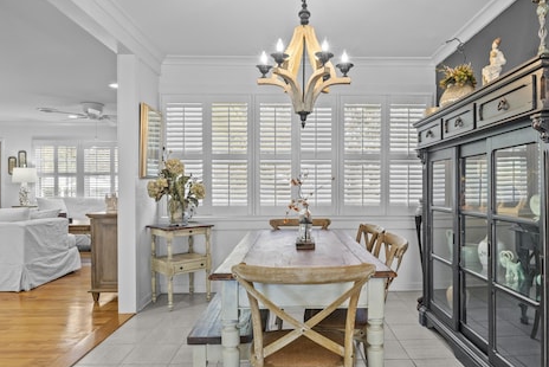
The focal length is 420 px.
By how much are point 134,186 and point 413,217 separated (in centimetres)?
305

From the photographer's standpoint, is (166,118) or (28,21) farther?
(166,118)

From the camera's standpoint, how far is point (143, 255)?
14.2ft

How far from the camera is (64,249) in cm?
593

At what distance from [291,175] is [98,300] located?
97.5 inches

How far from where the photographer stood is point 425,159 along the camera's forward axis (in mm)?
3502

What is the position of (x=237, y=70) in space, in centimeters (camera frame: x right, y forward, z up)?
(-41, 481, 128)

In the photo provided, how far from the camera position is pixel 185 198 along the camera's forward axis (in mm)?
4480

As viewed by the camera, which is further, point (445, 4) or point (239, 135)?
point (239, 135)

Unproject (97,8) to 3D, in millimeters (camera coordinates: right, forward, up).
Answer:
(-1324, 3270, 1313)

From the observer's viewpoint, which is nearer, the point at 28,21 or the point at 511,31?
the point at 511,31

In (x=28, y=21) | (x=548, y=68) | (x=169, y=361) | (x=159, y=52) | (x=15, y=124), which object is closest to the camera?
(x=548, y=68)

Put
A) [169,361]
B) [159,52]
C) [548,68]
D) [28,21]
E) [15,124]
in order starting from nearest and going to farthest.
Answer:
[548,68] < [169,361] < [28,21] < [159,52] < [15,124]

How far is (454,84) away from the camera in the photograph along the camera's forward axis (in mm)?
3023

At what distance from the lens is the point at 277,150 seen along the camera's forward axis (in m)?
4.82

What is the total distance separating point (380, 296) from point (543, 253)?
2.51 feet

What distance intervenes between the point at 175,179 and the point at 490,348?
3.24 m

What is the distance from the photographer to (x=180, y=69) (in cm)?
485

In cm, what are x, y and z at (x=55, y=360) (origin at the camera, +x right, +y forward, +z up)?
(-155, 303, -125)

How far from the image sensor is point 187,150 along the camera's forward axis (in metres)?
4.88

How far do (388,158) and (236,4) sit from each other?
2.44 meters

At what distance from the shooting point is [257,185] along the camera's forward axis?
4.84 metres

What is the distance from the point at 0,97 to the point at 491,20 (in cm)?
710
